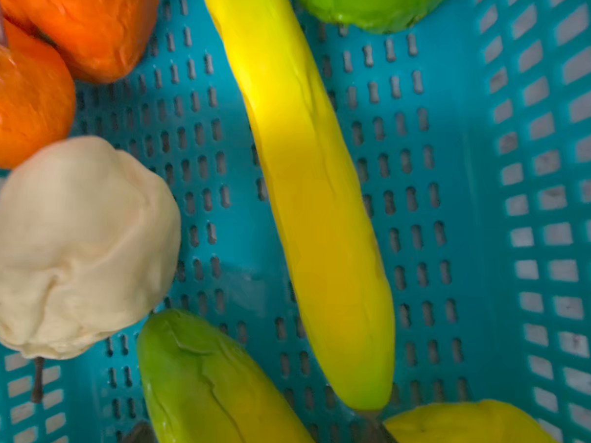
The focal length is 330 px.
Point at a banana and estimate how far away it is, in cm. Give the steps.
Position in the image: (307, 188)
Edge pixels: (267, 190), (352, 165)
Size in pixels = √((352 − 267)² + (190 − 165)²) = 89 px
Actual size ≈ 3.3 cm
Depth = focal length × actual size ÷ size in pixels = 330 × 3.3 ÷ 89 = 12.2 cm
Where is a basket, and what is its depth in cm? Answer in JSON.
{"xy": [557, 214], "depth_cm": 10.0}
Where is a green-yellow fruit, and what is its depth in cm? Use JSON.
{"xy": [231, 417], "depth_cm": 10.7}
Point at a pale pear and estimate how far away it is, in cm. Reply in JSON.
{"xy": [79, 249], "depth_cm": 10.5}
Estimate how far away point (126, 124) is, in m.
0.166
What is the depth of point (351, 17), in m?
0.119
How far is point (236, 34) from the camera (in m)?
0.113
